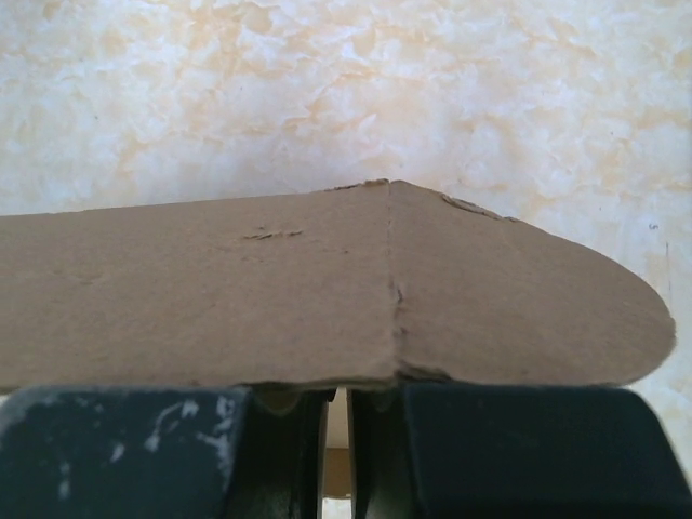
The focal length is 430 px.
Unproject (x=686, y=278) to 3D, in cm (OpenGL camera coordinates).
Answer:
(26.5, -1.2, -32.7)

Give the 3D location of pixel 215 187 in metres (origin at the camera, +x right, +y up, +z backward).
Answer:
(-0.113, 0.065, -0.366)

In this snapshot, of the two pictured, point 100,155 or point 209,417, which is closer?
point 209,417

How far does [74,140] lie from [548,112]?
41.7 centimetres

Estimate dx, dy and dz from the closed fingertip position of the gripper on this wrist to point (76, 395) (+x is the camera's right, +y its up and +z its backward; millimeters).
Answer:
(-18, 10, 115)

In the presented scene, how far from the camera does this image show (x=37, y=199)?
1.248 feet

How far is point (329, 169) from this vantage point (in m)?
0.359

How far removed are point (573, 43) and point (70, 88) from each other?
17.54 inches

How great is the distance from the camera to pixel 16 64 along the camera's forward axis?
1.290ft

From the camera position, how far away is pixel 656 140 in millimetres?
337

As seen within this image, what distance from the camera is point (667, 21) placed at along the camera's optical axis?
0.343m

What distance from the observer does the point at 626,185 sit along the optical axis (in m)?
0.336

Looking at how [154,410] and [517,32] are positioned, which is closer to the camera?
[154,410]

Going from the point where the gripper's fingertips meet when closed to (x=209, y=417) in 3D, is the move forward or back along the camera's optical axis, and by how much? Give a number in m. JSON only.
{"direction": "back", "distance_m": 0.116}

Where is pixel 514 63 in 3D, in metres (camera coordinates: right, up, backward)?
(0.141, 0.167, -0.352)

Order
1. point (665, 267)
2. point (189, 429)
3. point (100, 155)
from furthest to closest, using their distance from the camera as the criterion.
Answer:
point (100, 155)
point (665, 267)
point (189, 429)

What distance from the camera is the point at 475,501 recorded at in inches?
1.15

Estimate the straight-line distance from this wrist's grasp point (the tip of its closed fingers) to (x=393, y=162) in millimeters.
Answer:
234

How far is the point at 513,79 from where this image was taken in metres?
0.351

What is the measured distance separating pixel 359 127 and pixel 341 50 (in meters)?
0.072

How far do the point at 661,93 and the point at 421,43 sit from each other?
0.199m

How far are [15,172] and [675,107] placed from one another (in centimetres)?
57.2

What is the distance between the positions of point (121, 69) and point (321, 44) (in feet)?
0.607

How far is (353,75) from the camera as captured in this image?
1.191 ft

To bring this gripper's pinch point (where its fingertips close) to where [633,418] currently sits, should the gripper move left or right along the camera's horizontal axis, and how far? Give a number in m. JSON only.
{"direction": "right", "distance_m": 0.026}

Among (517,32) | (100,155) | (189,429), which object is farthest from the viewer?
(100,155)

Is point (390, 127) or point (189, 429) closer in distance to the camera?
point (189, 429)
